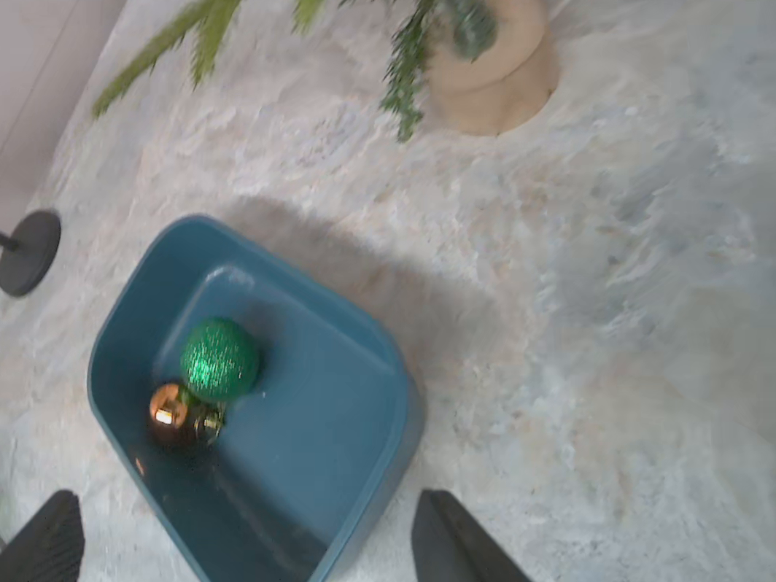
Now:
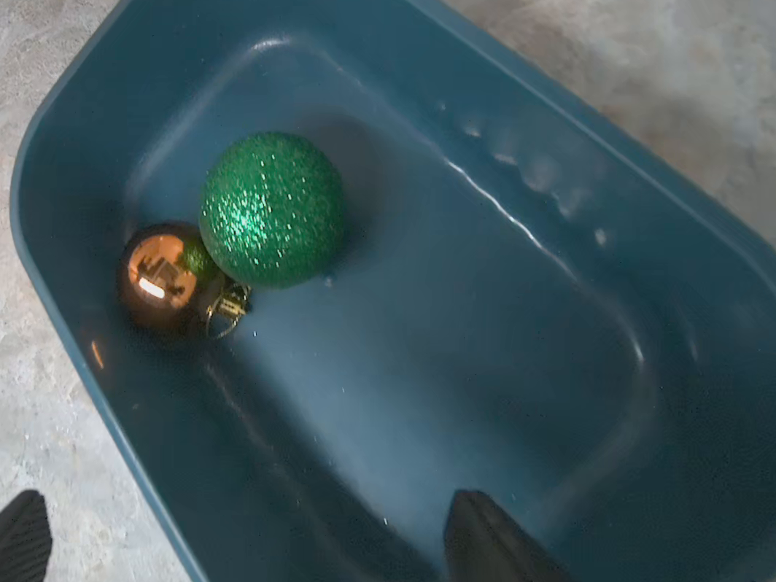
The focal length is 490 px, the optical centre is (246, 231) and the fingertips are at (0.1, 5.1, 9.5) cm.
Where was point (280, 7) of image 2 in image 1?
[216, 256]
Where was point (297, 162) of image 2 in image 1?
[223, 330]
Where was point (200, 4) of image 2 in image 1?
[177, 260]
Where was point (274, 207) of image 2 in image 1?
[217, 357]
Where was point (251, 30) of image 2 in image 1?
[206, 268]
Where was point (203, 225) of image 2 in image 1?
[184, 375]
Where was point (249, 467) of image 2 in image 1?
[232, 522]
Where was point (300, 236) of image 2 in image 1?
[232, 369]
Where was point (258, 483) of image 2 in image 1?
[237, 528]
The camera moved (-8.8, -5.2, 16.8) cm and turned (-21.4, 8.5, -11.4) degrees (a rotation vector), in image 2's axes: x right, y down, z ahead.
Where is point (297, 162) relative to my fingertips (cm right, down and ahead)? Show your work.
Match in image 1: (223, 330)
Lens distortion: small
Without the rotation = (223, 330) rotated by (21.4, -8.5, 11.4) degrees = (148, 132)
Disparity in x = 148 - 297 = -149 px
Pixels from centre = 148 - 246 = -98 px
Depth = (focal length * move right - pixels from centre * move ahead) / disparity = (490 * (-8.8) - (-98) * 16.8) / (-149) = (-4312 - (-1646.4)) / (-149) = -2665.6 / (-149) = 17.9 cm
Right of the camera ~ 1.9 cm
Down from the camera ~ -2.3 cm
Offset = (right, down, depth) - fingertips = (1.9, -2.3, 17.9) - (0.1, 5.1, 9.5) = (1.8, -7.4, 8.4) cm
Between the fingers? no
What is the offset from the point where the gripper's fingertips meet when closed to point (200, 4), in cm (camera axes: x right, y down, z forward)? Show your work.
Match in image 1: (177, 260)
Lens distortion: small
Without the rotation = (177, 260) rotated by (21.4, -8.5, 11.4) degrees = (109, 46)
Disparity in x = 109 - 200 = -91 px
Pixels from centre = 109 - 246 = -137 px
Depth = (focal length * move right - pixels from centre * move ahead) / disparity = (490 * (-8.8) - (-137) * 16.8) / (-91) = (-4312 - (-2301.6)) / (-91) = -2010.4 / (-91) = 22.1 cm
Right of the camera ~ -2.1 cm
Down from the camera ~ -9.5 cm
Offset = (right, down, depth) - fingertips = (-2.1, -9.5, 22.1) - (0.1, 5.1, 9.5) = (-2.2, -14.6, 12.6) cm
Between the fingers? no
